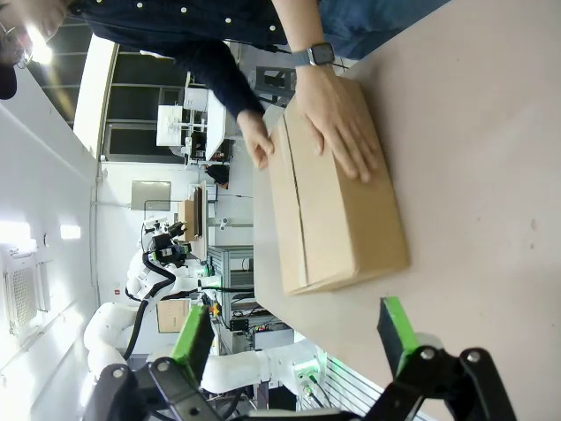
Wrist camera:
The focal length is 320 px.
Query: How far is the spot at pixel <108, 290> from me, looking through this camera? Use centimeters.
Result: 478.1 centimeters, roughly.
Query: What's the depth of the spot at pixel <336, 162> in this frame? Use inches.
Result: The depth is 17.9 inches.
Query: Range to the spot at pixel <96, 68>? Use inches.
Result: It's about 167.2 inches away.
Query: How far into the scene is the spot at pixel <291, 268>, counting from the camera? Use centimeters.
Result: Somewhere near 57.9 centimeters.
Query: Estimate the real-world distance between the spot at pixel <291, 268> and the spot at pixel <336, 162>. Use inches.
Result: Looks like 8.8 inches.
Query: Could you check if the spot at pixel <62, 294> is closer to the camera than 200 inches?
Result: yes
